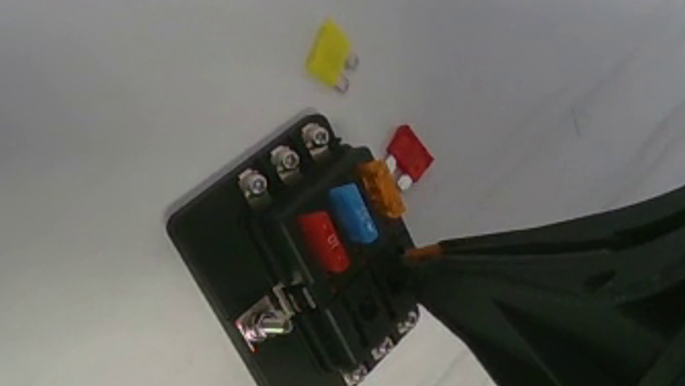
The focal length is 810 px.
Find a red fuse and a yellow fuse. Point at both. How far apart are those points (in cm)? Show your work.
Red fuse: at (318, 230), depth ≈ 24.6 cm
Yellow fuse: at (382, 191), depth ≈ 26.1 cm
Gap in the image plane ≈ 2.6 cm
Depth gap = 26.1 − 24.6 = 1.5 cm
Straight-line distance = √(gap in the image plane² + depth gap²) = √(2.6² + 1.5²) = 3.0 cm
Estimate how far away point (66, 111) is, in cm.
21.9
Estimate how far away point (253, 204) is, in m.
0.25
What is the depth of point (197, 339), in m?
0.24
